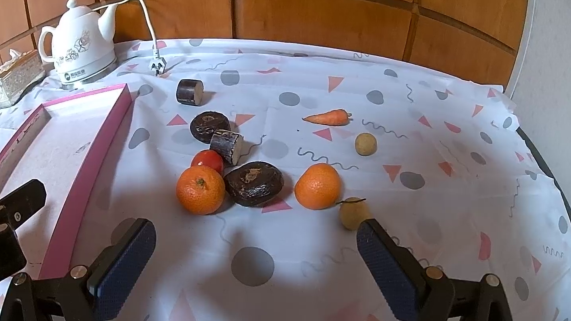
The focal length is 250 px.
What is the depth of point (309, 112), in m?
0.33
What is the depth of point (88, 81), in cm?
42.5
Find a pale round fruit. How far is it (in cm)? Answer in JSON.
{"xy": [352, 213], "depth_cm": 18.1}
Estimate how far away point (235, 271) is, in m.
0.16
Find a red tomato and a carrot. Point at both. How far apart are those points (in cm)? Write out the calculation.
Red tomato: at (206, 157), depth ≈ 21.7 cm
Carrot: at (335, 118), depth ≈ 30.1 cm
Difference across the image ≈ 15.3 cm
Depth difference = 30.1 − 21.7 = 8.4 cm
Straight-line distance = √(difference across the image² + depth difference²) = √(15.3² + 8.4²) = 17.5 cm
